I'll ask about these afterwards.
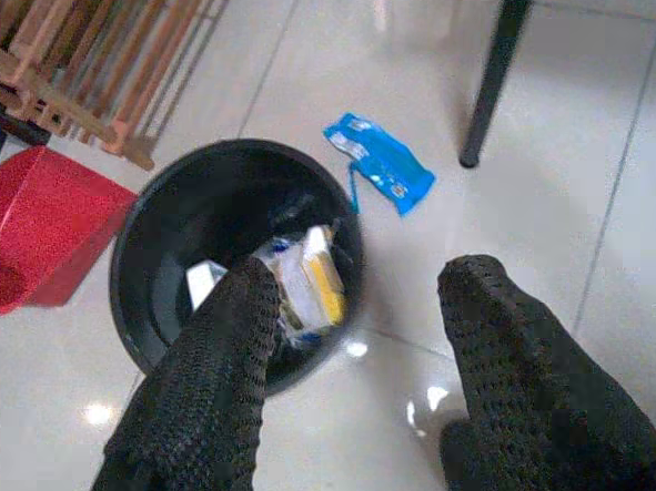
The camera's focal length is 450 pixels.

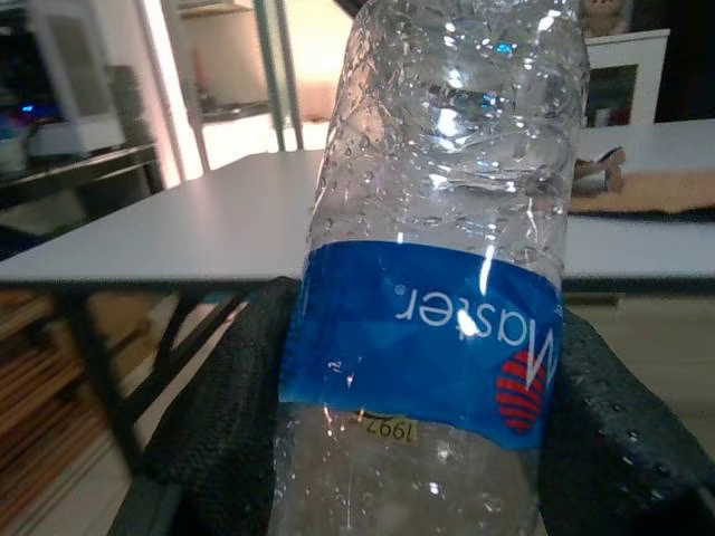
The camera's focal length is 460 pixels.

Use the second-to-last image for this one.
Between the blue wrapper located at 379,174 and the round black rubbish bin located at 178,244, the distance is twenty-nine centimetres.
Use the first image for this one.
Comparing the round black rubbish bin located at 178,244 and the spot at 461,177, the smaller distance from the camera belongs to the round black rubbish bin located at 178,244.
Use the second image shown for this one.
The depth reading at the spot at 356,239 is seven centimetres.
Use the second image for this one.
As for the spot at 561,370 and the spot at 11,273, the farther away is the spot at 11,273.
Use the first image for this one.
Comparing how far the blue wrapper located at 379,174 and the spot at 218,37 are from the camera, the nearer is the blue wrapper located at 379,174.
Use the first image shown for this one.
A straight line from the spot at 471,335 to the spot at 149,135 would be seventy-seven centimetres long.
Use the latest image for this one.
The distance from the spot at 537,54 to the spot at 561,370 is five centimetres.
